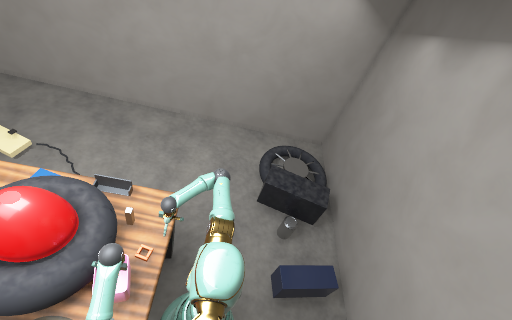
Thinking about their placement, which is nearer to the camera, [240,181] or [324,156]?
[240,181]

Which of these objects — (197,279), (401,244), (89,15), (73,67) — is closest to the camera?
(197,279)

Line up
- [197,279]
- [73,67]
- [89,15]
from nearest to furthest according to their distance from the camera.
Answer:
[197,279] → [89,15] → [73,67]

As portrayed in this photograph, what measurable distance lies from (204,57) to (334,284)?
2173mm

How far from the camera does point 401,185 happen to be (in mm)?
1815

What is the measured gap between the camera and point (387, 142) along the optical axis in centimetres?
205.8

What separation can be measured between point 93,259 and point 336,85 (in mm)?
2422

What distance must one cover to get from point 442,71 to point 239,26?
153.9 cm

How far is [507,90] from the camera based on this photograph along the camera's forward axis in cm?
125.9

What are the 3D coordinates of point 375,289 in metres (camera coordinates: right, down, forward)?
(0.795, 0.862, 1.854)

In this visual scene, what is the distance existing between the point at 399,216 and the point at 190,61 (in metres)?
2.15

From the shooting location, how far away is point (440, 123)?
63.04 inches

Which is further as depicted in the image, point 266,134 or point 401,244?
point 266,134

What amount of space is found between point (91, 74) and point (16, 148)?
3.193ft

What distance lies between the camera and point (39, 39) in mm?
2514

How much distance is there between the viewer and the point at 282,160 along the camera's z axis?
118.19 inches

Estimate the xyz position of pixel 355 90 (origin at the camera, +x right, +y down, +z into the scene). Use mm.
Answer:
(978, -683, 2737)

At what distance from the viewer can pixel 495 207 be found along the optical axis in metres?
1.21

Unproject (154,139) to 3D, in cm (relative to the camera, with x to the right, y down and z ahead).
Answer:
(-100.0, -20.2, 274.4)

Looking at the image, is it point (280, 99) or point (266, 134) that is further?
point (266, 134)

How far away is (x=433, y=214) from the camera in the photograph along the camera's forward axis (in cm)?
151.8

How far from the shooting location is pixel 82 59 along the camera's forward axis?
264.0cm

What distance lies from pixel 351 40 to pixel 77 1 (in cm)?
227.7
